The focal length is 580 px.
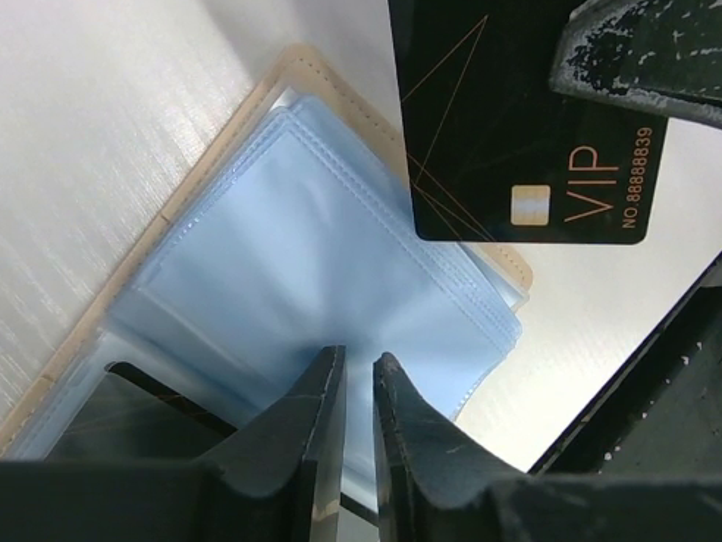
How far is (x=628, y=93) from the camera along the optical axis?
0.350ft

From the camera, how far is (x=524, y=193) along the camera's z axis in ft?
0.432

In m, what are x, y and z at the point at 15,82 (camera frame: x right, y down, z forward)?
(-0.073, -0.040, 0.120)

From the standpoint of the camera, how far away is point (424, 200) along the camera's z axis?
0.140 meters

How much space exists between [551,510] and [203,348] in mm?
113

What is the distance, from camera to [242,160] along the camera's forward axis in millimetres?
138

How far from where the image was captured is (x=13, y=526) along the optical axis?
0.101ft

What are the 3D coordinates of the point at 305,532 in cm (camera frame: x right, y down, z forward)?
(-0.7, 3.1, 6.8)

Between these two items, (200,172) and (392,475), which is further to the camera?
(200,172)

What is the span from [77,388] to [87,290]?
2.2 cm

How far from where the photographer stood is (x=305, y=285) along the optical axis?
145 mm

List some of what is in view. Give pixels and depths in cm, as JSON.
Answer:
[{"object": "black credit card", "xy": [521, 102], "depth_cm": 11.9}, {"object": "card holder", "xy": [242, 221], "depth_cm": 13.7}]

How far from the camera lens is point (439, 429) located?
93 mm

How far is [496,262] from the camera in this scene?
0.180 metres

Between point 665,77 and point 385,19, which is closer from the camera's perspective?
point 665,77

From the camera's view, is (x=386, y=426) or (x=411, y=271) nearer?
(x=386, y=426)

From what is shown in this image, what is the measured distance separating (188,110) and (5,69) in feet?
0.125

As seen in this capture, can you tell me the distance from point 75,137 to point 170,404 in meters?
0.063
